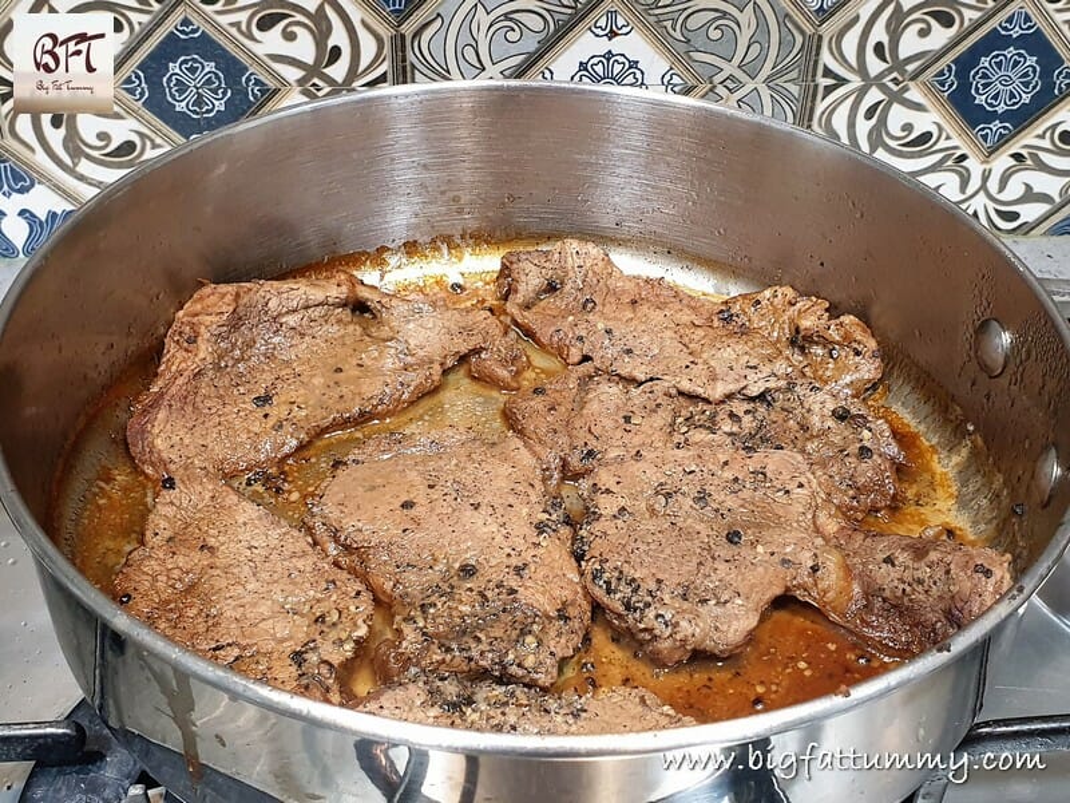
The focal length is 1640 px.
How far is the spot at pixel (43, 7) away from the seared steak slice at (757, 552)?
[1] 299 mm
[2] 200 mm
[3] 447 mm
1
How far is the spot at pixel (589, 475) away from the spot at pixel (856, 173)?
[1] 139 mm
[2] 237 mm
1
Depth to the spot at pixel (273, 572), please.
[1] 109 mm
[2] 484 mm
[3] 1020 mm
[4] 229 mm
2
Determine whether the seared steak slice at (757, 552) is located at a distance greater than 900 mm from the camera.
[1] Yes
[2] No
2
